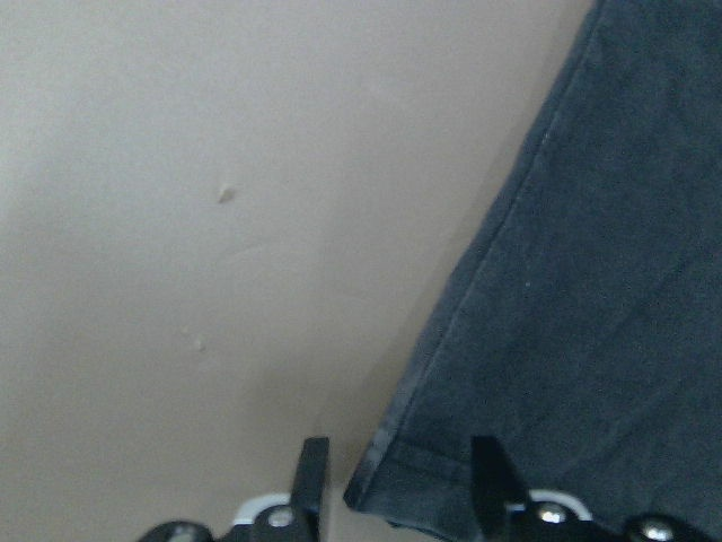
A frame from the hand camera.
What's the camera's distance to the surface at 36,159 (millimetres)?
161 mm.

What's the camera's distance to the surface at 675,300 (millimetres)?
202 mm.

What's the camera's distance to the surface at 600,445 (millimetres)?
197 mm.

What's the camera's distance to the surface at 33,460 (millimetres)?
159 mm.

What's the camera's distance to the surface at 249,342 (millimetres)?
174 mm.

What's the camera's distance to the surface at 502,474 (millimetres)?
128 mm.

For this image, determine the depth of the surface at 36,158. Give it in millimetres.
161 mm.

